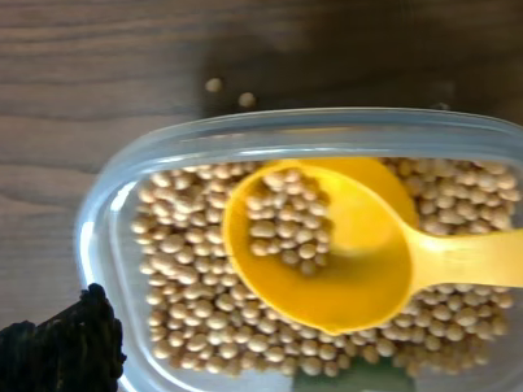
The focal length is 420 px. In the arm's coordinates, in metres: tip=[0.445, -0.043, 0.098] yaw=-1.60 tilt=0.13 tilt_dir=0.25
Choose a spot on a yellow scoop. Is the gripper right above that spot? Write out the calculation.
Yellow scoop: pixel (391, 260)
Where the gripper would land: (318, 206)
Offset right in the image ~ 0.025 m
Offset up in the image ~ -0.013 m
Image right, in the arm's axes = (cos(yaw), sin(yaw)) = (cos(-1.60), sin(-1.60)) = (-0.029, -1.000)
Image up, in the arm's axes = (-sin(yaw), cos(yaw)) = (1.000, -0.029)
Move = offset right * image right + offset up * image up = 0.025 * (-0.029, -1.000) + (-0.013) * (1.000, -0.029) = (-0.014, -0.025) m
Target = tip + move = (0.445, -0.043) + (-0.014, -0.025) = (0.431, -0.068) m
Length of the move = sqrt((-0.014)**2 + (-0.025)**2) = 0.029 m
Lined up (within 0.02 m)? 0.029 >= 0.02, so no
